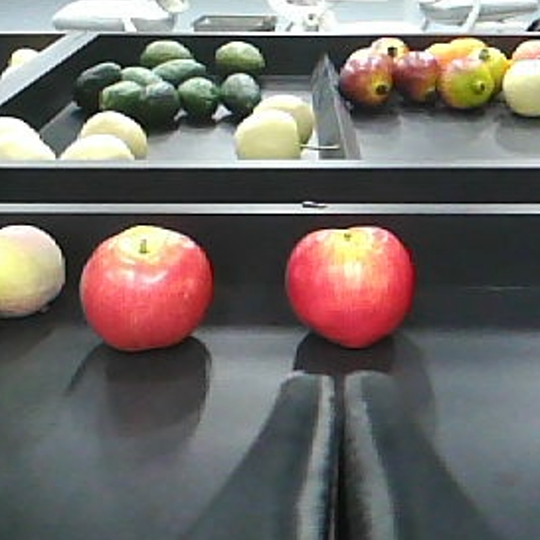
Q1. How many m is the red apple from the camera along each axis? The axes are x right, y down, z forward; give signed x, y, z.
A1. [-0.133, 0.051, 0.714]

